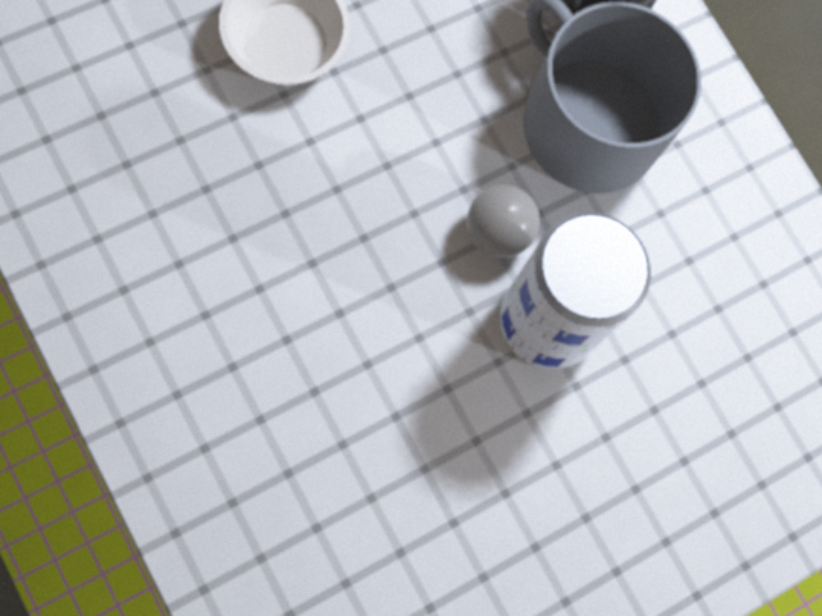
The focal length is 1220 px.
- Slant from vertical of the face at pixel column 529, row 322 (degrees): 0 degrees
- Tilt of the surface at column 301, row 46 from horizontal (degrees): 0 degrees
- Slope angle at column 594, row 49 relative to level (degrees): 90 degrees
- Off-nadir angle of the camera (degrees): 16 degrees
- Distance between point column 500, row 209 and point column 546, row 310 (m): 0.10 m
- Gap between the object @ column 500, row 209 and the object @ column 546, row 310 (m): 0.01 m
